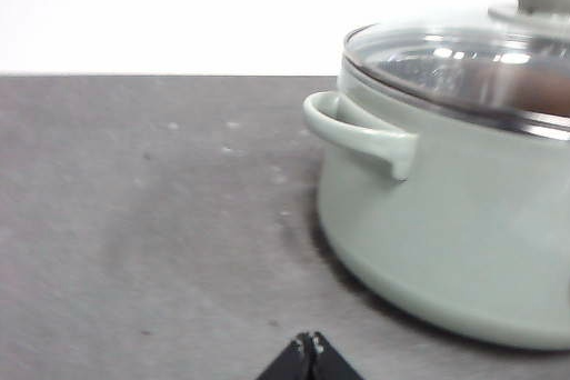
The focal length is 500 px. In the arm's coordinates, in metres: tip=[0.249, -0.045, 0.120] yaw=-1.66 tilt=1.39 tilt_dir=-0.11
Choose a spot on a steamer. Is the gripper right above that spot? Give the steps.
Steamer: at (479, 213)
Going straight down, the gripper lands: below the image
Gap right in the image ≈ 0.085 m
Gap up in the image ≈ 0.119 m
Image right, in the arm's axes = (cos(yaw), sin(yaw)) = (cos(-1.66), sin(-1.66)) = (-0.089, -0.996)
Image up, in the arm's axes = (-sin(yaw), cos(yaw)) = (0.996, -0.089)
Move = gap right × image right + gap up × image up = 0.085 × (-0.089, -0.996) + 0.119 × (0.996, -0.089) = (0.111, -0.095) m
New position = tip + move = (0.249, -0.045) + (0.111, -0.095) = (0.360, -0.140) m
Length of the move = √(0.111² + (-0.095)²) = 0.146 m
Lined up (within 0.02 m)? 0.146 ≥ 0.02, so no
